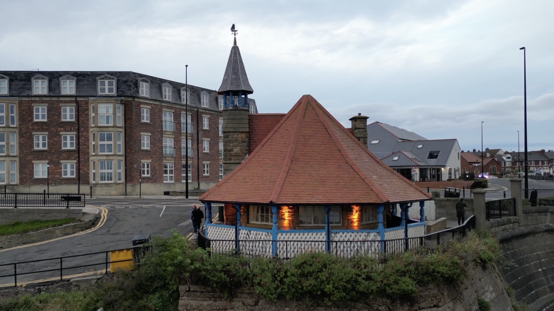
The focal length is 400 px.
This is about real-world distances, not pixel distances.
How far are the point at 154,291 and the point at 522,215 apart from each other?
20447 mm

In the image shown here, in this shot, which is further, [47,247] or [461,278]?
[47,247]

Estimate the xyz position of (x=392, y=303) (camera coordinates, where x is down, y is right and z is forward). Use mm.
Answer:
(4057, 3150, 10859)

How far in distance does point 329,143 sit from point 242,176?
3.43 m

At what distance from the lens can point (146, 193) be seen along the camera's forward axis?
1612 inches

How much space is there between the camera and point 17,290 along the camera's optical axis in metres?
12.7

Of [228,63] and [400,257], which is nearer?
[400,257]

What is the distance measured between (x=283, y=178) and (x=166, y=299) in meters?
5.19

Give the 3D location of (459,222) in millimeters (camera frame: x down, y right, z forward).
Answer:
(3272, 8848, 19297)

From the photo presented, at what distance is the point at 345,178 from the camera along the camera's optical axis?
44.1 ft

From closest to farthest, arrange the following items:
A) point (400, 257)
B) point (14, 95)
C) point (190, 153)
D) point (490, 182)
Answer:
point (400, 257), point (14, 95), point (190, 153), point (490, 182)

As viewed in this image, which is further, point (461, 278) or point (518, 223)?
point (518, 223)

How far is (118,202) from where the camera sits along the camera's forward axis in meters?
31.8

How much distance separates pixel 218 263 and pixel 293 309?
7.92ft

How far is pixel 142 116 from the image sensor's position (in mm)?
40750

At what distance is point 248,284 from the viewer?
436 inches

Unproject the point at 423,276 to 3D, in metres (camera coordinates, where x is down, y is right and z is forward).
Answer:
(3.44, 4.13, 11.23)

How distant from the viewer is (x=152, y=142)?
137ft

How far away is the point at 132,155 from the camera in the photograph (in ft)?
131

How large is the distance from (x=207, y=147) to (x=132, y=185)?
11.4 meters

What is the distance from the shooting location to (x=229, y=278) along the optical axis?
36.4ft

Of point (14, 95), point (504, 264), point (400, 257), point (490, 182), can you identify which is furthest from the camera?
point (490, 182)

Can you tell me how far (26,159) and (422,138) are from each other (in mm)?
59906
